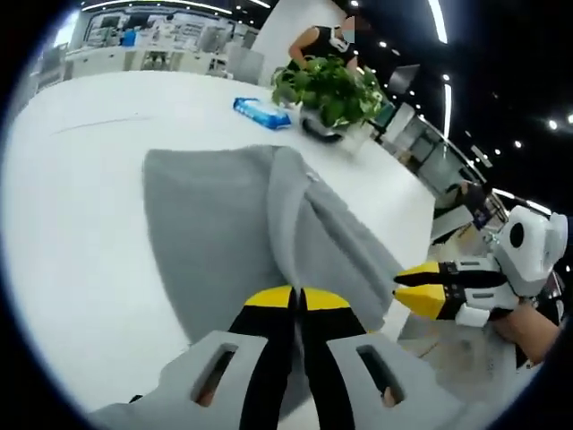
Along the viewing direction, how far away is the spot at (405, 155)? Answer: 187.1 inches
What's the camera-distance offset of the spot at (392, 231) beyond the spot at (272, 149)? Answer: 3.0 inches
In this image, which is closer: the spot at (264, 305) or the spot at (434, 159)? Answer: the spot at (264, 305)
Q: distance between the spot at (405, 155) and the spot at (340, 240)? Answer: 225.7 inches
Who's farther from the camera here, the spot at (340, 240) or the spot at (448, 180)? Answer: the spot at (448, 180)
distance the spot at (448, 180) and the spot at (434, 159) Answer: 30.8 inches
